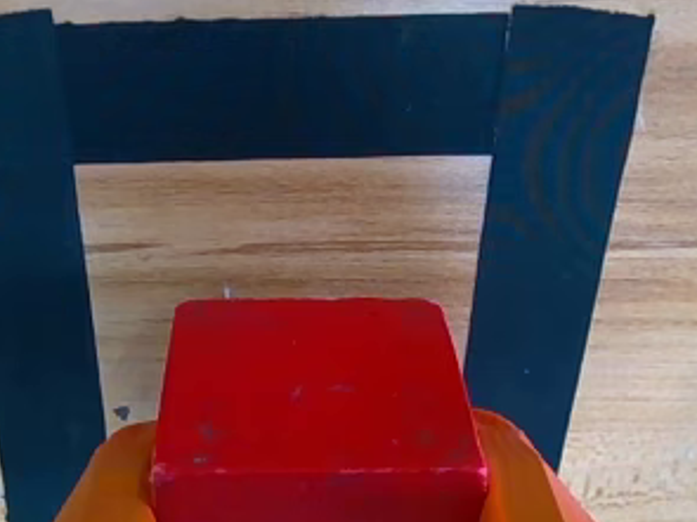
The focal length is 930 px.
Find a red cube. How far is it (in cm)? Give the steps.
Location: (322, 468)
Opposite edges: (154, 490), (485, 490)
Apparent size = 485 - 154 = 331 px
Actual size ≈ 3.9 cm
Distance from the camera = focal length * actual size / apparent size = 930 * 3.9 / 331 = 11.0 cm
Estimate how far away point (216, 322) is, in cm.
13.1
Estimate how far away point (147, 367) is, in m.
0.157
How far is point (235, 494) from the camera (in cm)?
11.1
